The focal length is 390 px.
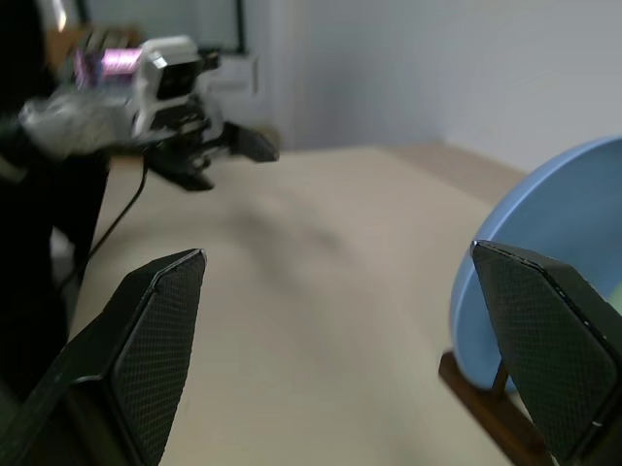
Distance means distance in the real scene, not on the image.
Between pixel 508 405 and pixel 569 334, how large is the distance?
24.0 cm

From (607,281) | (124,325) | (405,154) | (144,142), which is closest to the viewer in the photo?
(124,325)

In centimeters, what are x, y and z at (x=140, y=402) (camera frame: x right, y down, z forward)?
(-2.7, 2.8, 6.2)

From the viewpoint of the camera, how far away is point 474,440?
0.831 feet

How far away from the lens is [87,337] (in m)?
0.060

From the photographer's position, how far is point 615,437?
0.192ft

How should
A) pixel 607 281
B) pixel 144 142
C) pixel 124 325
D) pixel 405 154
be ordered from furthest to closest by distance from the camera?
pixel 405 154, pixel 144 142, pixel 607 281, pixel 124 325

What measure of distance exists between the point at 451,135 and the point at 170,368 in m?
0.939

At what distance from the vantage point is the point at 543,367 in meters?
0.073

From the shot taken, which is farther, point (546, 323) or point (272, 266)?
point (272, 266)

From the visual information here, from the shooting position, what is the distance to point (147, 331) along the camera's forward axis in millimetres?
66

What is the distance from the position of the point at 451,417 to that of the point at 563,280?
0.781 ft

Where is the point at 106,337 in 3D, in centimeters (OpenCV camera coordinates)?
(-3.2, 1.7, 6.0)

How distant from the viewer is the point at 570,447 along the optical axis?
0.066m

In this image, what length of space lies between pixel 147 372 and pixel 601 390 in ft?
0.243

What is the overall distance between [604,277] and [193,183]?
0.320 meters

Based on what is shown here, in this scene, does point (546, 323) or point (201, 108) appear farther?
point (201, 108)

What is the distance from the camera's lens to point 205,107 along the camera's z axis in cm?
36.7

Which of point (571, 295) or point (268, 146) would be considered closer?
point (571, 295)

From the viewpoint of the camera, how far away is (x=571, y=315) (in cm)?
6.6

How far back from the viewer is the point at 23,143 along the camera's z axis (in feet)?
1.241

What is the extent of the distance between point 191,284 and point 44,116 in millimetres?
387

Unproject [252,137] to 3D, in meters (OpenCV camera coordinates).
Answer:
(-0.054, -0.095, 0.384)
